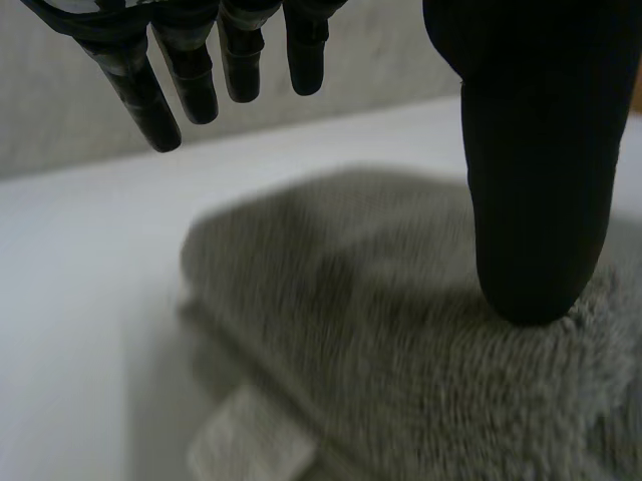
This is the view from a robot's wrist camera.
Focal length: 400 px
(1) what is distance of the surface at [421, 157] to the camera
Answer in centimetres. Number only.
Solution: 47.7
(2) Find the depth of the surface at [376, 145]. Answer in centimetres. Number only.
Solution: 53.5
(3) nearer the camera? the surface at [266, 169] or the surface at [420, 40]
Solution: surface at [266, 169]
